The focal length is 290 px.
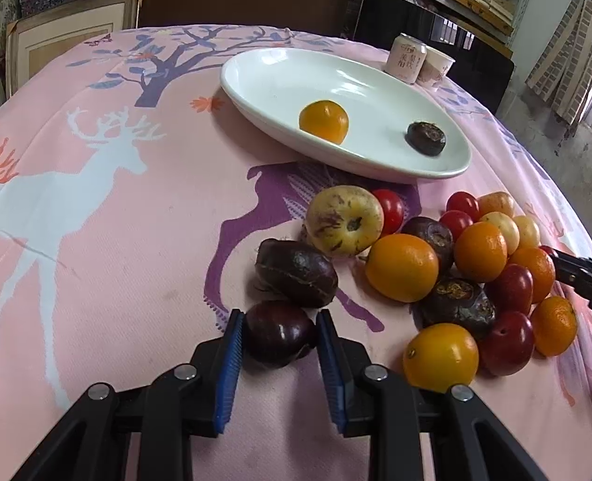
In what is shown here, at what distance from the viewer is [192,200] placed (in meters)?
0.166

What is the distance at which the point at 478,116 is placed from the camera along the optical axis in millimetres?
433

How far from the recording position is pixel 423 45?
1.313 feet

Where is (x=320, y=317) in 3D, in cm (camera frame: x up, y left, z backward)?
(-3.1, -1.0, -11.3)

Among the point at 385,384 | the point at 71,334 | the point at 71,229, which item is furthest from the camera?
the point at 71,229

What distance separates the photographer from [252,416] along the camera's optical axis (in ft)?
0.337

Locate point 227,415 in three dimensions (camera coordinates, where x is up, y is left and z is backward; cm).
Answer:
(-5.2, 2.0, -7.3)

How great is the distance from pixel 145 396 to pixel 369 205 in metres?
0.128

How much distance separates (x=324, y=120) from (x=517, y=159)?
408 mm

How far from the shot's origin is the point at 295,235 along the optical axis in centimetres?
16.9

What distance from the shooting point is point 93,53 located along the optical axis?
0.309m

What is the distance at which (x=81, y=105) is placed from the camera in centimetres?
20.3

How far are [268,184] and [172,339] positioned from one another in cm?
11.7

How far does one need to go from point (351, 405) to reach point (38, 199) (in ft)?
0.676

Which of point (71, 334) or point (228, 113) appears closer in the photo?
point (71, 334)

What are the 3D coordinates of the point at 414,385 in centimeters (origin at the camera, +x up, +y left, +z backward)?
(-6.5, -5.5, -11.1)

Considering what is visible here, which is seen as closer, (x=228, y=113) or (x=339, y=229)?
(x=339, y=229)

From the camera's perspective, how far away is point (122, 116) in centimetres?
20.6

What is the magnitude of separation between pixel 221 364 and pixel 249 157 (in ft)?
0.523

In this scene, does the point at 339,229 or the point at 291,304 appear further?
the point at 339,229

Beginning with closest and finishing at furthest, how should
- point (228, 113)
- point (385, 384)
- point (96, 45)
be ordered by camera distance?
point (385, 384) → point (228, 113) → point (96, 45)

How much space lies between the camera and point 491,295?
0.153 meters

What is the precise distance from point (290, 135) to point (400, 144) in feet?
0.448
